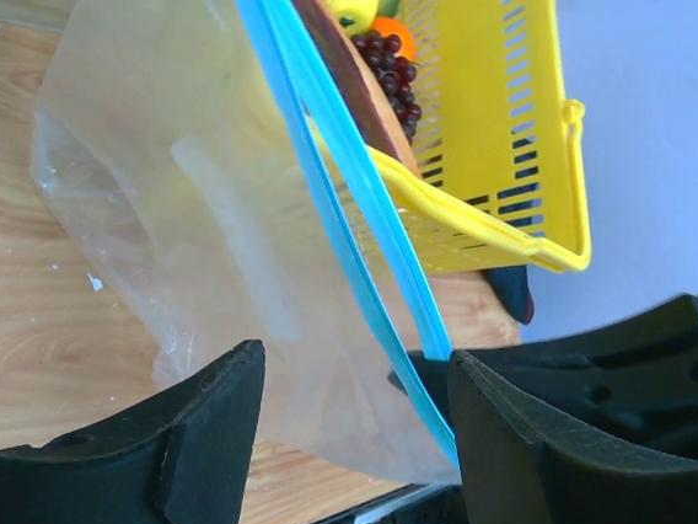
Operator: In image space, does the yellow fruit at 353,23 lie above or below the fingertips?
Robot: above
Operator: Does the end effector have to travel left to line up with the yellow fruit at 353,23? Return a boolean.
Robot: true
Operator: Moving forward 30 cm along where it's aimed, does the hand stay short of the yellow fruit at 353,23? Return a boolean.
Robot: true
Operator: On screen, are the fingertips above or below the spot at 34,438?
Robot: above
